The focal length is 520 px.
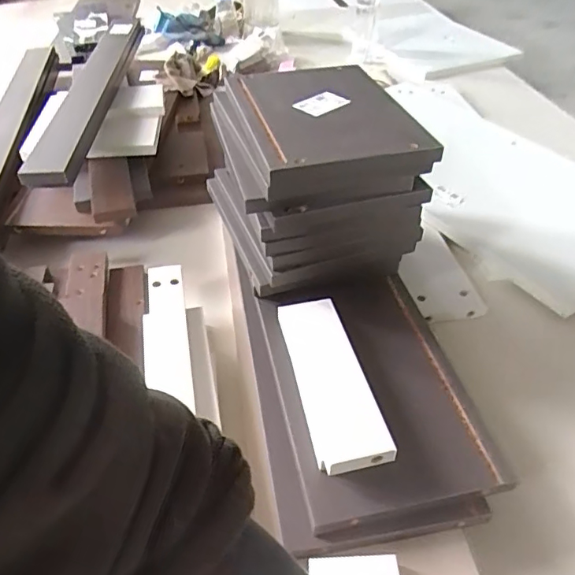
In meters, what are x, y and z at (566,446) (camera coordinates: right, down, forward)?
(0.295, 0.168, 0.550)

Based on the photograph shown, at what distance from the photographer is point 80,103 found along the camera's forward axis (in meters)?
1.302

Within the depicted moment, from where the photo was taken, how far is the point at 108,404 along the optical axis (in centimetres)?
21.6

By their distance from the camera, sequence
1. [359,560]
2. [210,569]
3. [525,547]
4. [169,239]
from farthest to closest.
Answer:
[169,239]
[525,547]
[359,560]
[210,569]

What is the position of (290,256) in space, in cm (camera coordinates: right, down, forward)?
(0.3, -3.5, 58.5)

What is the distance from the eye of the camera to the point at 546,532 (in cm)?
49.8

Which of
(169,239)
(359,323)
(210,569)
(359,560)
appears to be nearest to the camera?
(210,569)

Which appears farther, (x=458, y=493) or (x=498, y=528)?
(x=498, y=528)

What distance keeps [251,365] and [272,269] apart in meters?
0.125

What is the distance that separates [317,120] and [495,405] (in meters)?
0.378

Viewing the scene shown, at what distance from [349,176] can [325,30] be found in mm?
1533

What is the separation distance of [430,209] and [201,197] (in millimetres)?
386

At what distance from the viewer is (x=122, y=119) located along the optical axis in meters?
0.949

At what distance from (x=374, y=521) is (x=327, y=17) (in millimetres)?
1745

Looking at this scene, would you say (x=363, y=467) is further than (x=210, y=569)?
Yes

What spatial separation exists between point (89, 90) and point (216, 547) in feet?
4.187

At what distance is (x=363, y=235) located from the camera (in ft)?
1.939

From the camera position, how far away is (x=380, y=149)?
0.525 metres

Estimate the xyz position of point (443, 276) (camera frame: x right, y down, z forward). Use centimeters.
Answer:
(22.9, -1.7, 76.5)

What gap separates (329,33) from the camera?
1814mm

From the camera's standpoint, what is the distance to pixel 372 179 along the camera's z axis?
537mm

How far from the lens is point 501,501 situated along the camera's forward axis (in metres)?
0.507
